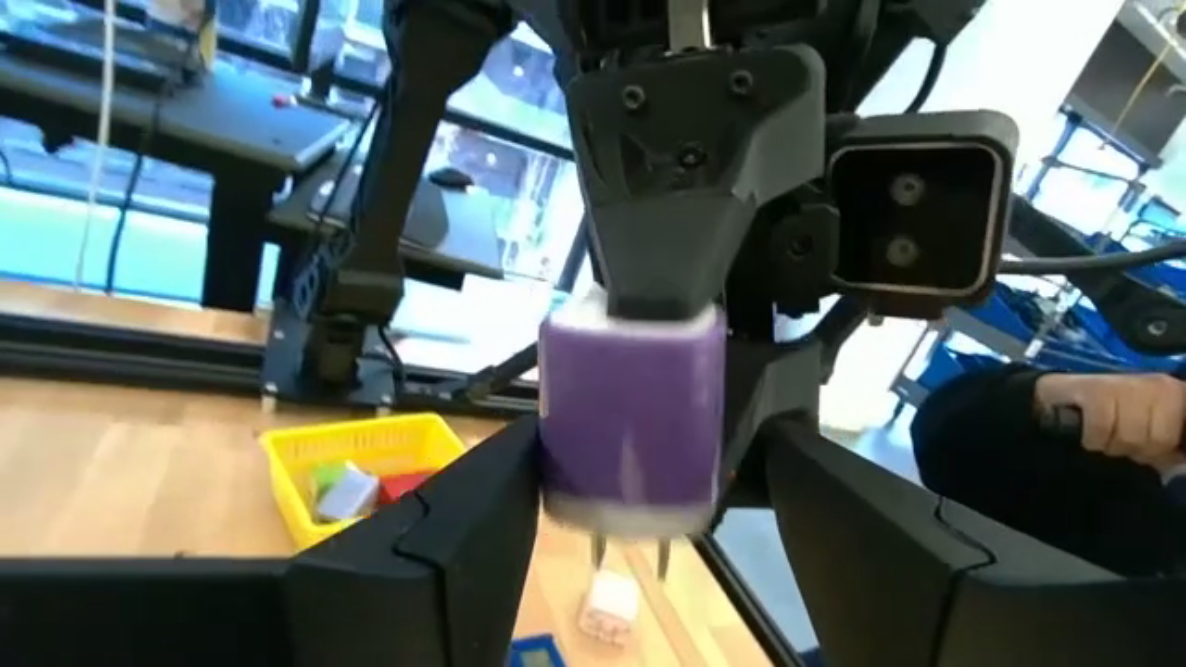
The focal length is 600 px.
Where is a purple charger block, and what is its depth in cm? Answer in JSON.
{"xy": [632, 373], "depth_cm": 9.1}
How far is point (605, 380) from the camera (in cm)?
9.3
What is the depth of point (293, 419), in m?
0.566
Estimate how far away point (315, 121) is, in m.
1.105
